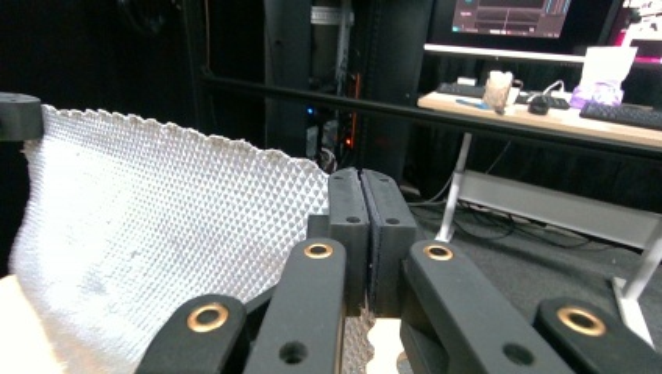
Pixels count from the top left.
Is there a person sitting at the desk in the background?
No, nobody is there.
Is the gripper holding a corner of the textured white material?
Yes, the closed dark fingers appear to be gripping the material near its corner.
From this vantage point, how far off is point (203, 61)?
About 131.9 centimeters
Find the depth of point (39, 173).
About 21.1 centimeters
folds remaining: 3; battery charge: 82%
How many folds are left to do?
3 folds
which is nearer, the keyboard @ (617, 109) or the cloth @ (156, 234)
The cloth
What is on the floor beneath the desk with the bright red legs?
The desk legs are white, not red; cables lie on the floor there.
